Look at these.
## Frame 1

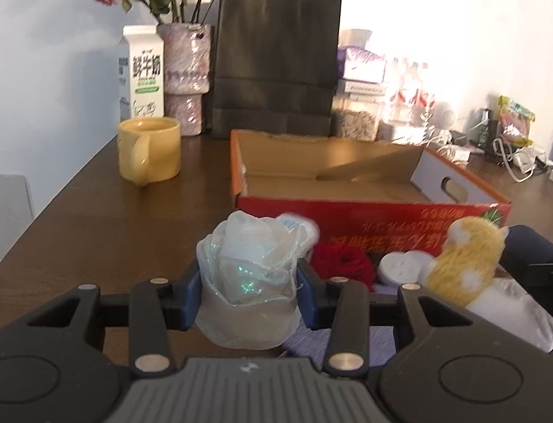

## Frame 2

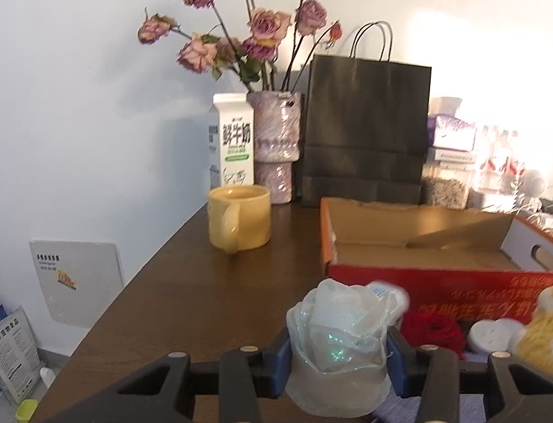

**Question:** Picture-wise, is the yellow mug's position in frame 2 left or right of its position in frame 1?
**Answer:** right

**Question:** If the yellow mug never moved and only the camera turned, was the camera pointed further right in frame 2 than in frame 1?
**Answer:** no

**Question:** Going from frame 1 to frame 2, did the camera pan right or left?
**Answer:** left

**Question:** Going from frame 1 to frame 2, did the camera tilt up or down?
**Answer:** up

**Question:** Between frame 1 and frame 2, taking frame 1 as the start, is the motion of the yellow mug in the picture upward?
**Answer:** no

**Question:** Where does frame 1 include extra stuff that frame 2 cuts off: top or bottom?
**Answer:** bottom

